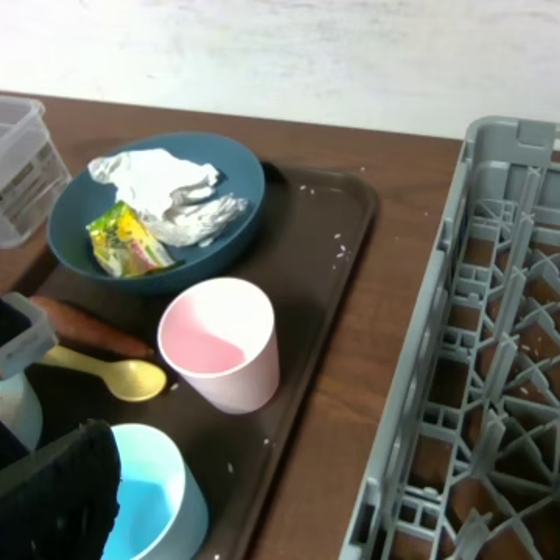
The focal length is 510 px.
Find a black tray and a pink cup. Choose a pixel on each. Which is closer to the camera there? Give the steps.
Black tray: pixel (296, 263), depth ~ 46.9 cm
Pink cup: pixel (217, 324), depth ~ 36.7 cm
Comparison: 36.7 < 46.9
Closer to the camera: pink cup
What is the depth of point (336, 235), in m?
0.487
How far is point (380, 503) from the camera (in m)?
0.256
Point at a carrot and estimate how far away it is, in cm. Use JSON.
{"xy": [78, 327], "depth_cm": 41.5}
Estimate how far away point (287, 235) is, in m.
0.491
